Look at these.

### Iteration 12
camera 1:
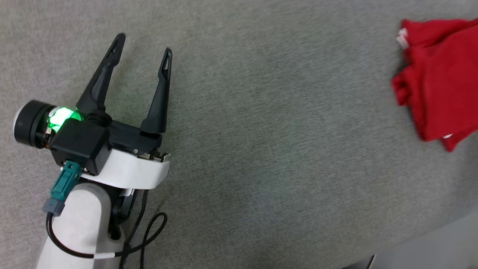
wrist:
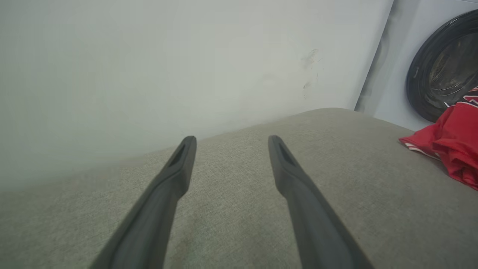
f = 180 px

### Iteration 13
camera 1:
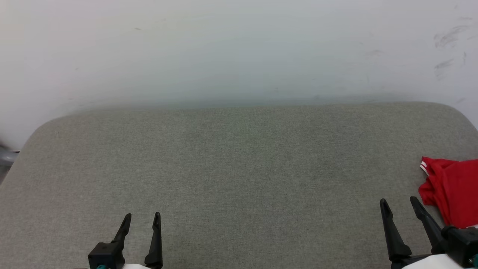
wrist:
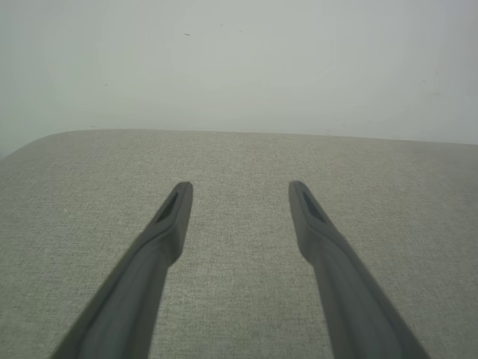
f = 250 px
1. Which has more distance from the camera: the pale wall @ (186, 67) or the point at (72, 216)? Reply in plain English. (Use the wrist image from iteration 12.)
Looks like the pale wall @ (186, 67).
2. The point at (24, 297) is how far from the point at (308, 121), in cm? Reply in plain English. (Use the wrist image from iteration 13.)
63.1 centimeters or so.
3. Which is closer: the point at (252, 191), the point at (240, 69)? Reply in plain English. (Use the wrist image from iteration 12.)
That's the point at (252, 191).
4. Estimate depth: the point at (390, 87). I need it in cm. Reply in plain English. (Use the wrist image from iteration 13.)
It's about 59.7 centimeters away.
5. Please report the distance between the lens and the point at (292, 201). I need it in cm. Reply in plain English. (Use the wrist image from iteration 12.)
Estimated at 7.4 centimeters.
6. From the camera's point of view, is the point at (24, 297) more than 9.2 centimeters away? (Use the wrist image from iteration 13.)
Yes.
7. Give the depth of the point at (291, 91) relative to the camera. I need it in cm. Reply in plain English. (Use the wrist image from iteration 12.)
Around 63.7 centimeters.
